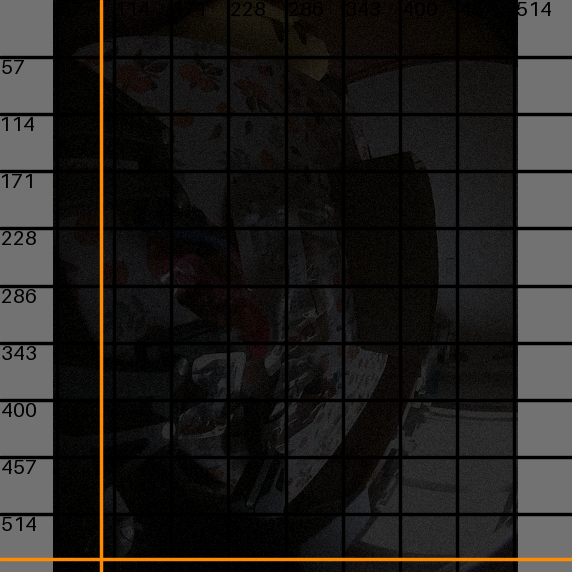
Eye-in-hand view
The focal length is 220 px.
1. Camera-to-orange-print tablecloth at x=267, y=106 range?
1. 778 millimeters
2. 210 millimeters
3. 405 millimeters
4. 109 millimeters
2
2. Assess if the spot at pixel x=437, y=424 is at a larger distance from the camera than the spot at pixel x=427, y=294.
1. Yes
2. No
1
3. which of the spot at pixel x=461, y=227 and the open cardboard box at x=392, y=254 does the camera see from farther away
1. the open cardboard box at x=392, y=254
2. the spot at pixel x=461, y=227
2
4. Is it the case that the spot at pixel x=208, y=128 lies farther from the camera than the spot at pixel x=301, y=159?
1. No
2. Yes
1
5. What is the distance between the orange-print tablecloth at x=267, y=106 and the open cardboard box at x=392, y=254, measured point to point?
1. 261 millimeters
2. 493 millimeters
1
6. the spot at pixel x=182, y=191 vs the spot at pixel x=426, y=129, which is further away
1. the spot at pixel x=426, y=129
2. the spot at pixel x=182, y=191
1
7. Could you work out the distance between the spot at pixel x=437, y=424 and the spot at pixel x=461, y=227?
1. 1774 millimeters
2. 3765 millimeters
1
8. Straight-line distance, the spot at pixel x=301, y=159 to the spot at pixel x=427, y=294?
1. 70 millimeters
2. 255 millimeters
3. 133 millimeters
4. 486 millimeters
2
